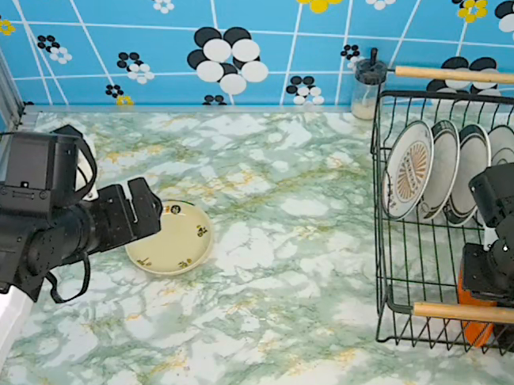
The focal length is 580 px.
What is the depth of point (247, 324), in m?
0.932
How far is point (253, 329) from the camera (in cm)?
92.8
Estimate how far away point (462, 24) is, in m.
1.113
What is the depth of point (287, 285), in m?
0.975
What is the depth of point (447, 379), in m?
0.875
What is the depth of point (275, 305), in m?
0.947
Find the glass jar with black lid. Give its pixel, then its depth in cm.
(371, 71), 115.3 cm
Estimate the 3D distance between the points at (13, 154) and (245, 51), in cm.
69.6
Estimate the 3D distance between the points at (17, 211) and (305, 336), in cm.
54.3
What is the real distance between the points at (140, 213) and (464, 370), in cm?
56.5
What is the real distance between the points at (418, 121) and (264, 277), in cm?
39.6
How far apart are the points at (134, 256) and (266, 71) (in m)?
0.470
